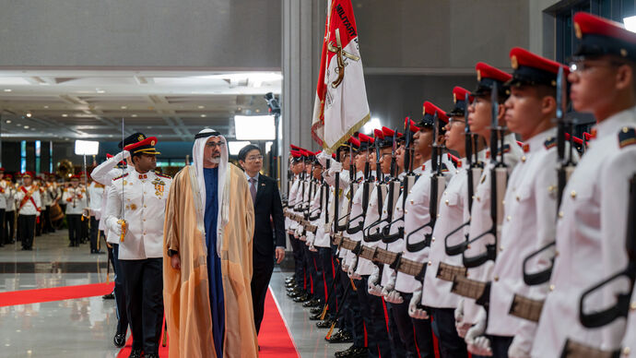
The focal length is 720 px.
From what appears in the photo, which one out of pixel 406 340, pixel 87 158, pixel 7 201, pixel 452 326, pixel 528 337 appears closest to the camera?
pixel 528 337

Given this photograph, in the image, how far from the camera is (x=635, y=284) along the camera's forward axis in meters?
1.83

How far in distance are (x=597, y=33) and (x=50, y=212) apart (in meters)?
22.8

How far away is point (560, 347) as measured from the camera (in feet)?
6.63

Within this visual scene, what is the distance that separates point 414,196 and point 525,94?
1339 mm

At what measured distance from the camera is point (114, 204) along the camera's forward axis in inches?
225

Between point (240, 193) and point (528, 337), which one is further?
point (240, 193)

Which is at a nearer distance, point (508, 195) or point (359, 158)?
point (508, 195)

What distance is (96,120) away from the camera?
26.9 m

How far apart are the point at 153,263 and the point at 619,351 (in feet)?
14.0

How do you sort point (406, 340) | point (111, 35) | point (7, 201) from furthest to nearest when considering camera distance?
1. point (7, 201)
2. point (111, 35)
3. point (406, 340)

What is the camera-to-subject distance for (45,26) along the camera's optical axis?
1343 centimetres

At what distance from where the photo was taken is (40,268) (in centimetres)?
1256

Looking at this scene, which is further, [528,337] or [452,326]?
[452,326]

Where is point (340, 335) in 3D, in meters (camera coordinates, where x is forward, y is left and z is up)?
(6.37, -0.20, -1.38)

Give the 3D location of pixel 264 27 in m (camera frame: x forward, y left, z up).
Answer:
(13.68, 1.02, 2.87)

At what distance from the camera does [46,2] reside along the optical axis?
1343 centimetres

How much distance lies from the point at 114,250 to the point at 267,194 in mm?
1571

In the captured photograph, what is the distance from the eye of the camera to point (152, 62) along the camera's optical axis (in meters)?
13.5

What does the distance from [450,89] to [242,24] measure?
4.16 meters

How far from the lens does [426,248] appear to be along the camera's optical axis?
3730mm

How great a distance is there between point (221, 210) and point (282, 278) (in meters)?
6.37

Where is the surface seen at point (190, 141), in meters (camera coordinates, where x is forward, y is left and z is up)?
(37.56, 6.64, 1.94)
